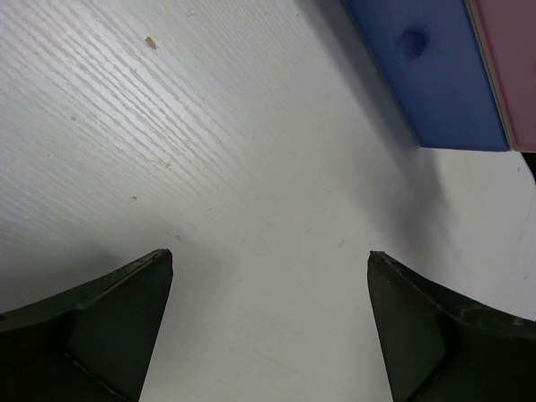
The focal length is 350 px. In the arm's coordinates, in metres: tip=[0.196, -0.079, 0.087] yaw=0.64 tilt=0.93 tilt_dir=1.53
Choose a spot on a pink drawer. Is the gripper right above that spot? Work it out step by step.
Pink drawer: pixel (522, 31)
Spot straight below the gripper: (186, 225)
Error right in the picture ≈ 0.148 m
Error up in the picture ≈ 0.108 m
Picture right, in the arm's axes = (cos(yaw), sin(yaw)) = (cos(0.64), sin(0.64)) = (0.802, 0.597)
Picture up, in the arm's axes = (-sin(yaw), cos(yaw)) = (-0.597, 0.802)
Move = error right * picture right + error up * picture up = 0.148 * (0.802, 0.597) + 0.108 * (-0.597, 0.802) = (0.054, 0.175) m
New position = tip + move = (0.196, -0.079) + (0.054, 0.175) = (0.250, 0.096) m
Length of the move = sqrt(0.054^2 + 0.175^2) = 0.183 m
Lined up (within 0.02 m)? 0.183 >= 0.02, so no
